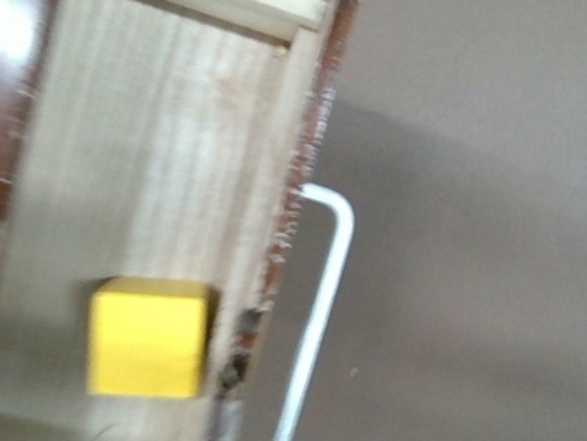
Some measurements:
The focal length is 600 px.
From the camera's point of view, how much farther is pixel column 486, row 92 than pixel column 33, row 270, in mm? approx. 141mm
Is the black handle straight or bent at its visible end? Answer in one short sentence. The handle is whitish rather than black, and it is bent at its visible end.
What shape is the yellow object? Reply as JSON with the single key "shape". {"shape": "cube"}
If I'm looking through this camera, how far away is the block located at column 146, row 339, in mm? approx. 281mm
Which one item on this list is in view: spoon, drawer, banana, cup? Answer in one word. Drawer
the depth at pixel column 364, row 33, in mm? approx. 450mm
